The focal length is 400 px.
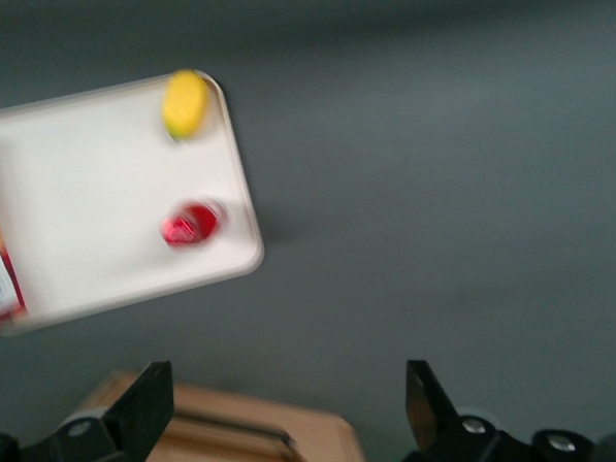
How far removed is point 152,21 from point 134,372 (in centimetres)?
47.7

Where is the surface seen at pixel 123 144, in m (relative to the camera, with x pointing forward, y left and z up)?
(0.527, 0.245, 0.115)

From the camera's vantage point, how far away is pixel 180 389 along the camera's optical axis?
0.542m

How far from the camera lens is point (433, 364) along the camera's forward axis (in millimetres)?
609

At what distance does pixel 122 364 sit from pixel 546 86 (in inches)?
29.06

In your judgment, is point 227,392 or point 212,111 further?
point 227,392

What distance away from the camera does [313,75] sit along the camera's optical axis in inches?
21.54

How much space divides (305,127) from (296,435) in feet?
1.334

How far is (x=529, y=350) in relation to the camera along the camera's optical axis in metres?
0.626

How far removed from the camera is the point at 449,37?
0.563 metres

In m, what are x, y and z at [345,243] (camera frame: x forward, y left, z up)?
(0.575, -0.054, -0.019)

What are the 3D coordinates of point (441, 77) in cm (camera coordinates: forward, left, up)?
(56.8, -19.1, 22.0)

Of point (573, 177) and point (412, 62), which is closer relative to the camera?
point (412, 62)

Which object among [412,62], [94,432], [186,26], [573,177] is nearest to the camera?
[94,432]

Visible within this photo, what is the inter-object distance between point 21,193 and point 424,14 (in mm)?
598

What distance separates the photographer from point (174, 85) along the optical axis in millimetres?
486

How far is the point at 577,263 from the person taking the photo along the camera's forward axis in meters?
0.621

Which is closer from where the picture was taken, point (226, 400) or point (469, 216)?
point (226, 400)

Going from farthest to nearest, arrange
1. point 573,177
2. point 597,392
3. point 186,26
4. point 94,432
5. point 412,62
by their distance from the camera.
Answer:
1. point 597,392
2. point 573,177
3. point 412,62
4. point 186,26
5. point 94,432

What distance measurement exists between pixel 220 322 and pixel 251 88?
32.9 centimetres

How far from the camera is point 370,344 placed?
594mm

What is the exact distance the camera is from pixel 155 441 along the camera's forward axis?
128 millimetres

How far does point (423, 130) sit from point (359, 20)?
17.7 centimetres
